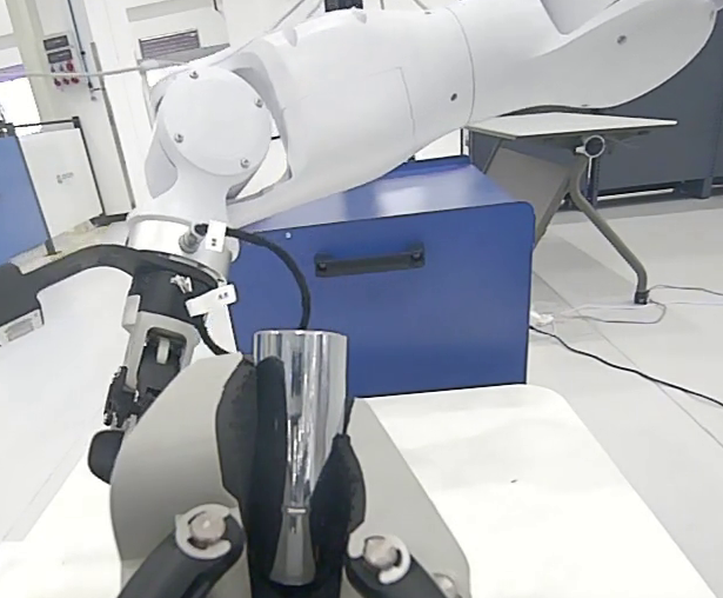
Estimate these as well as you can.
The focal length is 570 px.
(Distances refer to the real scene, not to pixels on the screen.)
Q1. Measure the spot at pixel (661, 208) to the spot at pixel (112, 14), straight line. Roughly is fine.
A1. 4.7 meters.

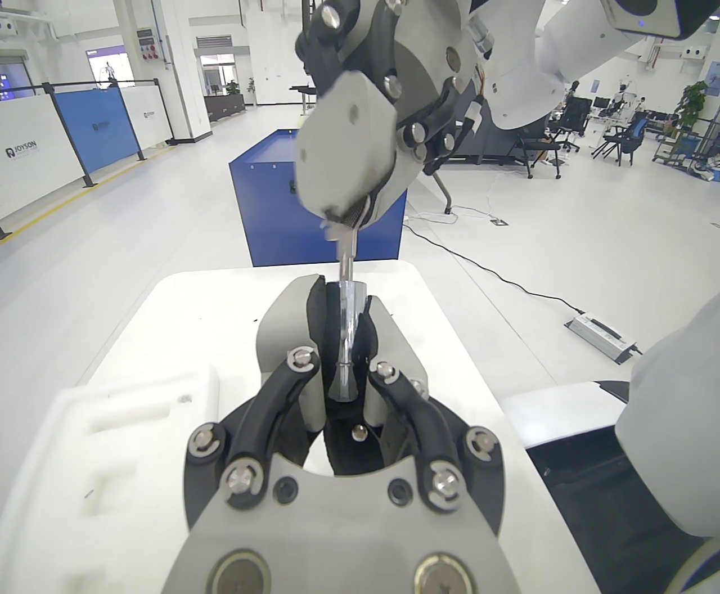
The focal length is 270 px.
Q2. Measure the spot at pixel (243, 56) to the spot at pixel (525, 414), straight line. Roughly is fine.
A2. 8.2 meters.

